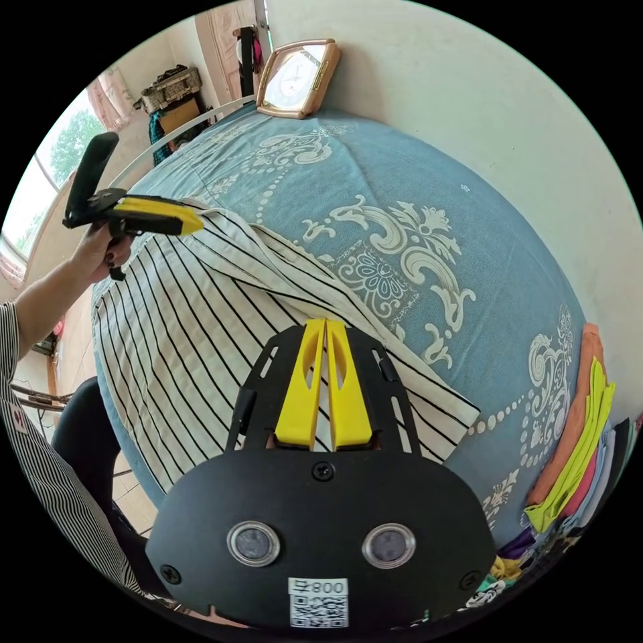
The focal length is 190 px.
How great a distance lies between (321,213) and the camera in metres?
0.26

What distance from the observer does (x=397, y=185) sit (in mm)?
274

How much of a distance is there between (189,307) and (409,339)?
0.29 meters

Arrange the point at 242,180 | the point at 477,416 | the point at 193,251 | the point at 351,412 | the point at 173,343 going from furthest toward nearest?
the point at 242,180 > the point at 193,251 > the point at 173,343 > the point at 477,416 > the point at 351,412

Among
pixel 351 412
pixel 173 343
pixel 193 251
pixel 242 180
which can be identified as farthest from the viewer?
pixel 242 180

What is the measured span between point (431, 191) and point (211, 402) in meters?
0.49

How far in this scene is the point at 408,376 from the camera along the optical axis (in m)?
0.19

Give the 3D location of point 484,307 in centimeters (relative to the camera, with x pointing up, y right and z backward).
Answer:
(3.1, 23.3, -21.2)

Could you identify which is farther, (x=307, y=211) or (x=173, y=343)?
(x=307, y=211)

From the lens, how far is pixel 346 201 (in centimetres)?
26.7

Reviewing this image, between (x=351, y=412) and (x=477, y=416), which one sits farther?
(x=477, y=416)

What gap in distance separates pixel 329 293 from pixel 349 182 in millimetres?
235

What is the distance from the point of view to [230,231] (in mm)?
250

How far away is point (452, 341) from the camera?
0.674 ft

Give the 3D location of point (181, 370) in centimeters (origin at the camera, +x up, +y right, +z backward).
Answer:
(-5.3, -18.1, -19.7)

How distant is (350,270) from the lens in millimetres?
235

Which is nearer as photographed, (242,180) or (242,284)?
(242,284)

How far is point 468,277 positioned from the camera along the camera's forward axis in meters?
0.22

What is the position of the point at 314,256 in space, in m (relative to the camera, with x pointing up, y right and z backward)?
(0.098, -0.012, -0.244)

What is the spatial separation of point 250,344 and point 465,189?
0.51m

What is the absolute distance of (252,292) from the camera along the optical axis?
0.22 metres

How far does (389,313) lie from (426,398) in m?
0.11

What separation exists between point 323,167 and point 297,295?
0.971ft
